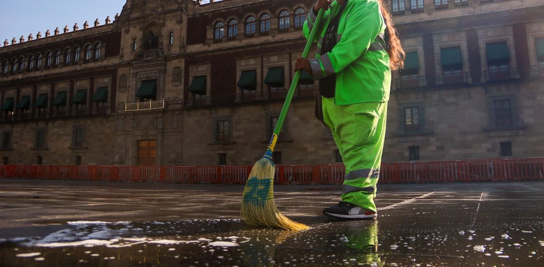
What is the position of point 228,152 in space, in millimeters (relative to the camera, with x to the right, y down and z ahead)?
(-2708, 1152, 21547)

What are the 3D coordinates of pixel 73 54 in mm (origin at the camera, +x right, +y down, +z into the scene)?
(-15933, -6361, 28016)

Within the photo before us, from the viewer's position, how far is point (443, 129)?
17766 mm

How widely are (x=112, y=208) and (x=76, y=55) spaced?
29.9m

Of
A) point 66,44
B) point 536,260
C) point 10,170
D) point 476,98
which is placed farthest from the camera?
point 66,44

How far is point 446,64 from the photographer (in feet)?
58.8

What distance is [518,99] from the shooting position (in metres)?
16.9

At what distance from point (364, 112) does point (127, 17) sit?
27.4m

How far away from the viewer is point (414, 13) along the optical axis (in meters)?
19.0

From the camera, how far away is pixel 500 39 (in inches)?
692

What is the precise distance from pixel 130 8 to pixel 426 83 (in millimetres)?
21229

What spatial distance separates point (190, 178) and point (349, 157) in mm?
15299

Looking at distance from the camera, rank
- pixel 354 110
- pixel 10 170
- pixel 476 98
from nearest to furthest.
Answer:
pixel 354 110 → pixel 476 98 → pixel 10 170

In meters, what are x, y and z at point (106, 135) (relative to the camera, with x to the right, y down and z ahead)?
(-11.74, 0.12, 24.83)

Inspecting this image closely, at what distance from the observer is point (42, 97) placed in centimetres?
2827

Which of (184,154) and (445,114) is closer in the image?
(445,114)

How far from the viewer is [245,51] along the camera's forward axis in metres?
22.2

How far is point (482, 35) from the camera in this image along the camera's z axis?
1783 centimetres

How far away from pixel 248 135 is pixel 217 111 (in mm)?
2694

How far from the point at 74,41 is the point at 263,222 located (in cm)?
3151

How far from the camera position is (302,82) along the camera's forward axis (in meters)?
19.7

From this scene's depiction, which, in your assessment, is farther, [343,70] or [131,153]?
[131,153]

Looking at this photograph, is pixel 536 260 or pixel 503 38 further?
pixel 503 38
